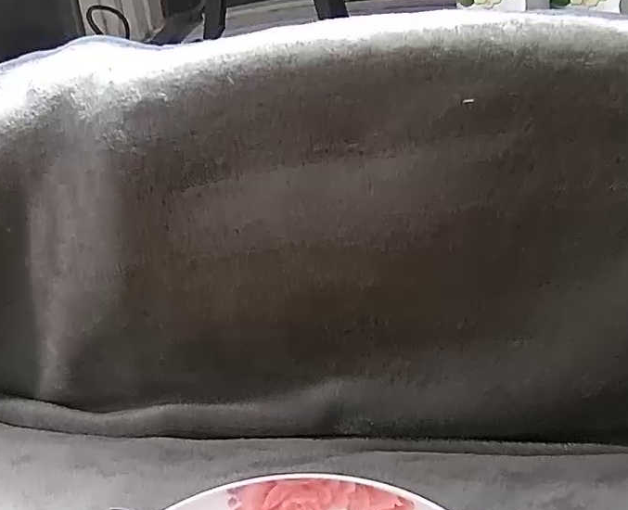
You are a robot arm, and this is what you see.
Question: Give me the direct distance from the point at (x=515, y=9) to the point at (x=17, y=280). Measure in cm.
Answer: 34.0

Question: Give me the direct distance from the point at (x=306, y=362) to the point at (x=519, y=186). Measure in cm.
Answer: 13.1

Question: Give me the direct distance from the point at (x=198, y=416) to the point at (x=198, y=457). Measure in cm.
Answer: 2.7

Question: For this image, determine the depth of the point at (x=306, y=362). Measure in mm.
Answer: 273

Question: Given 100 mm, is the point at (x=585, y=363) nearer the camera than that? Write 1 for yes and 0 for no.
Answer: 0

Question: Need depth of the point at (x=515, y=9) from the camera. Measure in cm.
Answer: 32.7

